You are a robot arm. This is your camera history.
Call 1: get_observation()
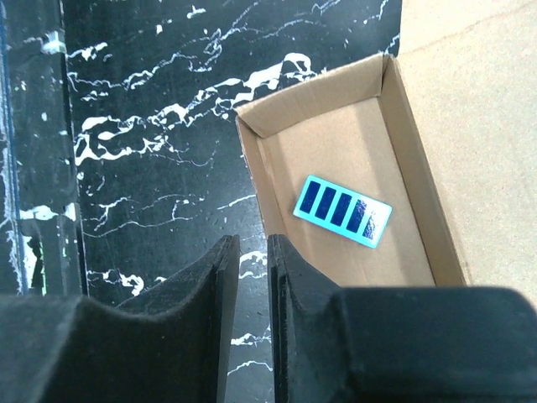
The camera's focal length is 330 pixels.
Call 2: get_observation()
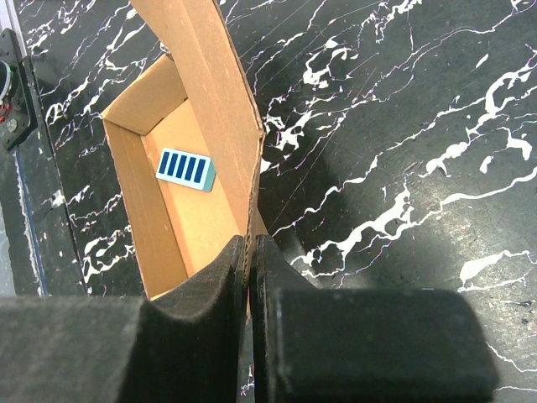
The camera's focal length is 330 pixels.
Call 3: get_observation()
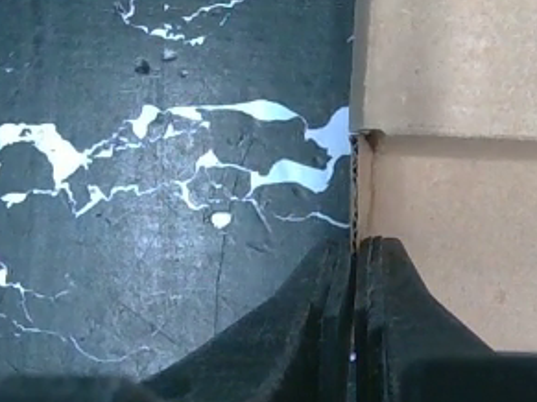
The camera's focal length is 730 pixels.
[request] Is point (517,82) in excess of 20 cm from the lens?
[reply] No.
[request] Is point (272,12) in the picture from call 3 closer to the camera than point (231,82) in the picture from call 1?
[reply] Yes.
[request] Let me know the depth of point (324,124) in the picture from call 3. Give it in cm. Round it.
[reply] Roughly 17 cm.
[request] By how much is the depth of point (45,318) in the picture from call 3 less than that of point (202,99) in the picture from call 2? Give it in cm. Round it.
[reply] 3 cm.
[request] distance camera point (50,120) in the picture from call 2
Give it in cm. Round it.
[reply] Roughly 43 cm.
